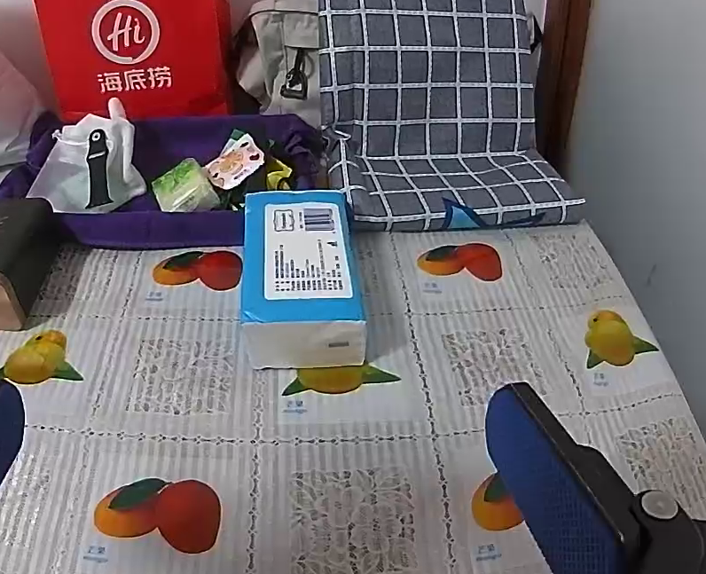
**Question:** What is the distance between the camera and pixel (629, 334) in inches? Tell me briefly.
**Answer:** It's 17.8 inches away.

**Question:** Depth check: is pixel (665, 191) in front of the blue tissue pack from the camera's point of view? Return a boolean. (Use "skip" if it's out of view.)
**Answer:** false

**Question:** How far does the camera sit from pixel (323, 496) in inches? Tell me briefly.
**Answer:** 13.5 inches or so.

